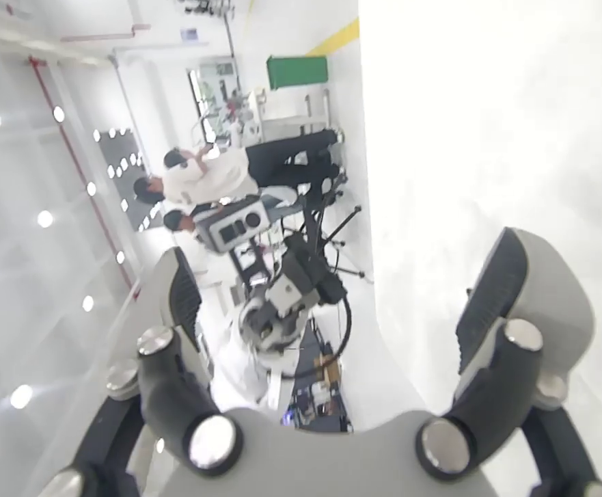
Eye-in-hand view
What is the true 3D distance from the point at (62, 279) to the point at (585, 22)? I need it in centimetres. 585.1 centimetres
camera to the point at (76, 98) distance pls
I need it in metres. 5.793 metres
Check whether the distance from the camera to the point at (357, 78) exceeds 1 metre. yes
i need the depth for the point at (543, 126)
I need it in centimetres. 17.4 centimetres
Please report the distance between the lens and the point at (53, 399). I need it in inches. 165.5 inches
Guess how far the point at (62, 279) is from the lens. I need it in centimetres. 479.1 centimetres
